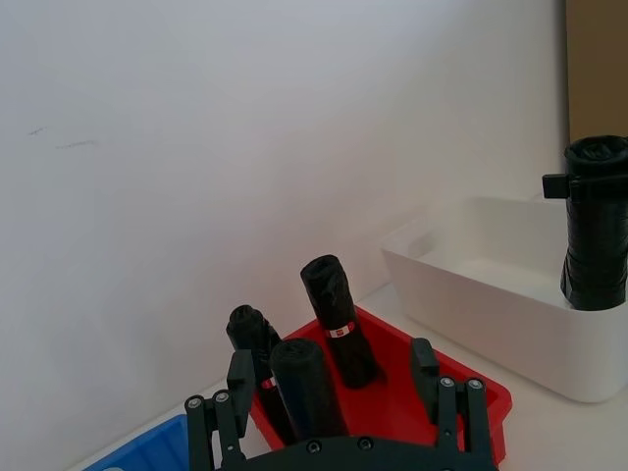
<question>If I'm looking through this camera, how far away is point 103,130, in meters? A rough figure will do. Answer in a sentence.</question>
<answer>Seen from the camera, point 103,130 lies at a depth of 0.42 m.</answer>
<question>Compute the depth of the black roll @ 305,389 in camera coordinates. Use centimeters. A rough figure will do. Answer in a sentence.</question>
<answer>The camera is separated from the black roll @ 305,389 by 27 cm.</answer>
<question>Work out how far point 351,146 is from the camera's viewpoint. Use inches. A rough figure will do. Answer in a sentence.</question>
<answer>The depth of point 351,146 is 23 in.</answer>
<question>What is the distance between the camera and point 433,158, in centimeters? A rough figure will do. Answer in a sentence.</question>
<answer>Point 433,158 is at a depth of 66 cm.</answer>
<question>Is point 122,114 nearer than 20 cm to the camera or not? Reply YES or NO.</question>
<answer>NO</answer>
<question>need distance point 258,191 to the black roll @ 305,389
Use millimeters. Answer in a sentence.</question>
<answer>The segment joining point 258,191 and the black roll @ 305,389 has a length of 301 mm.</answer>
